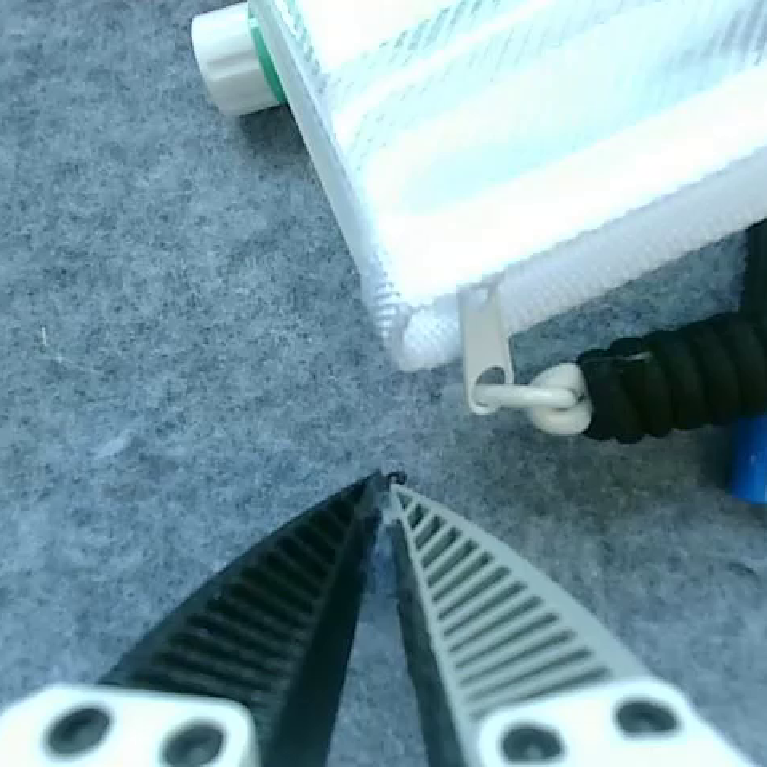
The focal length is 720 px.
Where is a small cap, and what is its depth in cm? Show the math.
Pixel: (229, 61)
Edges: (201, 73), (258, 53)
Span in pixels = √((258 - 201)² + (73 - 53)²) = 60 px
Physical span ≈ 1.2 cm
Depth = focal length × physical span / span in pixels = 720 × 1.2 / 60 = 14.4 cm
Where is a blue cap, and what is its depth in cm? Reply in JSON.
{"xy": [766, 437], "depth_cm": 11.9}
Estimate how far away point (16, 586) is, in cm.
15.2
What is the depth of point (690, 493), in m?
0.128
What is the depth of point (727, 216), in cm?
9.6
